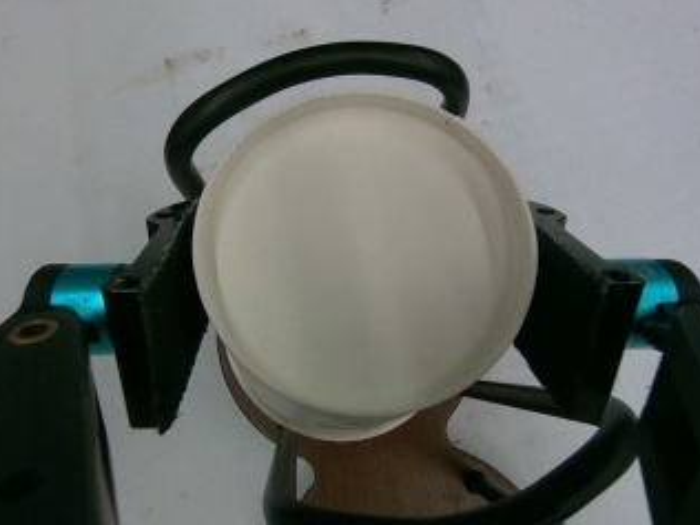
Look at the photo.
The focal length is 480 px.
Jaw opening for the white paper cup? Round it.

Roughly 5 centimeters.

How far off is the white paper cup from whoever took this picture? Round it.

Roughly 8 centimeters.

